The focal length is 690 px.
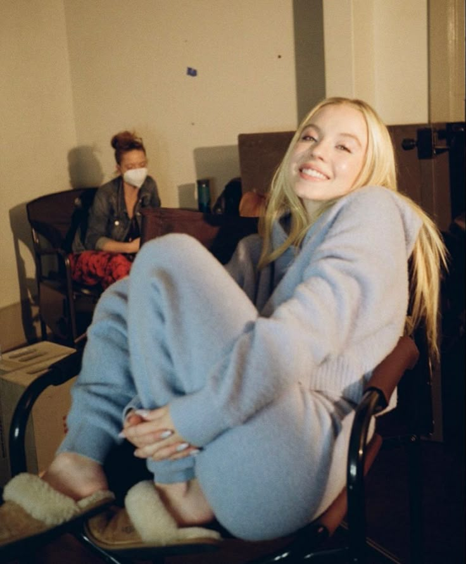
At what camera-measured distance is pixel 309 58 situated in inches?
130

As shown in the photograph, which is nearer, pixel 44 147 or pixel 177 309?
pixel 177 309

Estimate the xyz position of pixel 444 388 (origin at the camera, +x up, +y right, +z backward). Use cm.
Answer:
(-34, 68, -221)

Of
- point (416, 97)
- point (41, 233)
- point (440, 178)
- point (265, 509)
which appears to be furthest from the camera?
point (41, 233)

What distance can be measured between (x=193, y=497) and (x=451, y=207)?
167 cm

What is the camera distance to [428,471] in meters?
2.07

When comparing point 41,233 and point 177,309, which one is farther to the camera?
point 41,233

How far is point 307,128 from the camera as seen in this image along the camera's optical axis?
57.1 inches

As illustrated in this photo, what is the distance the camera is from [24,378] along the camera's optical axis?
6.31 feet

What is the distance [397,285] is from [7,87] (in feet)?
10.1

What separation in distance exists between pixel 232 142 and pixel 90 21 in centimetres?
115

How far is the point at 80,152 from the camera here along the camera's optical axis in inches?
165

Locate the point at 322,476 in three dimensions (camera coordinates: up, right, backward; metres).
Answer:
(-0.29, 0.13, -1.02)

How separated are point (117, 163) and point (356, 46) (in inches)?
55.1

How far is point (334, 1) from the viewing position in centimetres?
279

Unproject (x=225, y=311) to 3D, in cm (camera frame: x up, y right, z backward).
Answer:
(-4, -1, -102)

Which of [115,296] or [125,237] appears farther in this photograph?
[125,237]

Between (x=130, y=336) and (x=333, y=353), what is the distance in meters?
0.33

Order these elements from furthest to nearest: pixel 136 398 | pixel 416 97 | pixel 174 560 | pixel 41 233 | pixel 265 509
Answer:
pixel 41 233, pixel 416 97, pixel 174 560, pixel 136 398, pixel 265 509

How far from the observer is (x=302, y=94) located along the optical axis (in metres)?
3.37

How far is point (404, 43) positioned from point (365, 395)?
2.18 meters

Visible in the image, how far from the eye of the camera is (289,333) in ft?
3.29

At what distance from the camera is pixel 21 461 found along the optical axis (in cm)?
121
